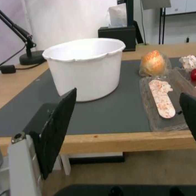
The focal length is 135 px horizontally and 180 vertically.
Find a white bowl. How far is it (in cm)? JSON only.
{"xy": [85, 66], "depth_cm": 30.5}
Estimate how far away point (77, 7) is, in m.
0.791
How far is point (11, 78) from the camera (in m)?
0.526
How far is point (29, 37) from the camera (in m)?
0.677
